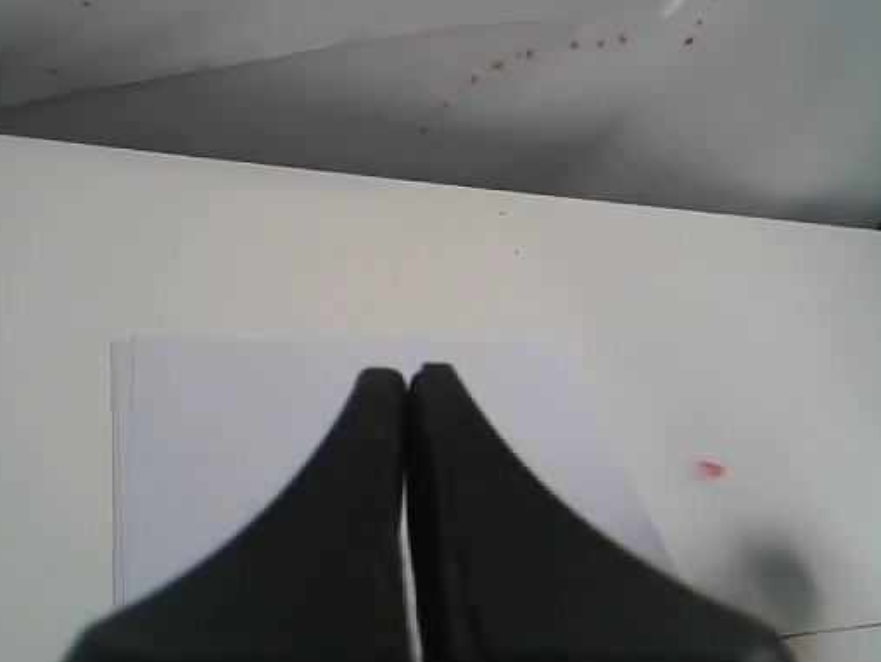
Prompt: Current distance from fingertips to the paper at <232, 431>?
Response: roughly 36.9 centimetres

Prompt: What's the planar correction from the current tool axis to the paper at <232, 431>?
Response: left: 9.4 centimetres, then down: 19.3 centimetres

